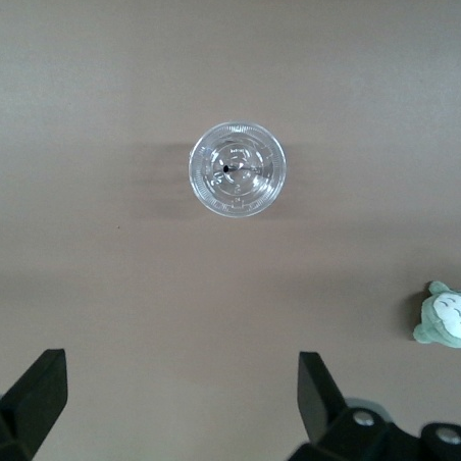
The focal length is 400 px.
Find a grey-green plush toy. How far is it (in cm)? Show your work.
Pixel: (458, 320)
Edge pixels: (452, 347), (460, 291)
Span in the image = sqrt((460 - 452)**2 + (347 - 291)**2) = 57 px
Physical span ~ 7.9 cm
Depth = focal length * physical span / span in the image = 400 * 7.9 / 57 = 55.4 cm
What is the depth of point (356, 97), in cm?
52.8
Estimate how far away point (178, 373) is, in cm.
60.9
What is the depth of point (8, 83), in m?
0.519
